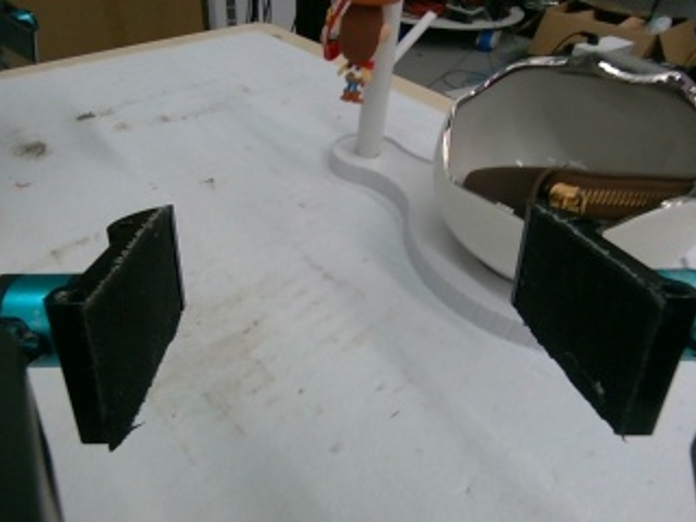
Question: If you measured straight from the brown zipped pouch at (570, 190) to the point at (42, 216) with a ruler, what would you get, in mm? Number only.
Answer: 314

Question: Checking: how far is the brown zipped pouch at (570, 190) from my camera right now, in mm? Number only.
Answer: 208

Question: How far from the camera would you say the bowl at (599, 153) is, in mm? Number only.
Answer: 295

